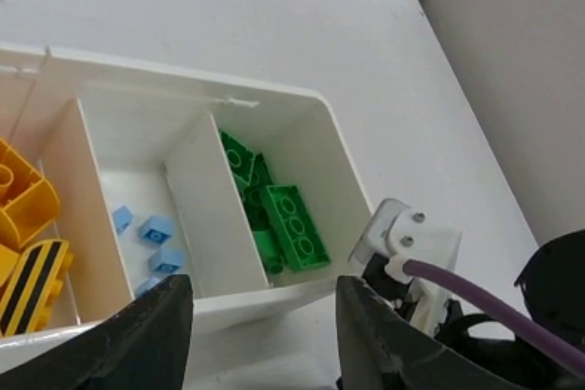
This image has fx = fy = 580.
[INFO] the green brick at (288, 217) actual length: 2.5 in
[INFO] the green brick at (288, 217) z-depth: 16.2 in
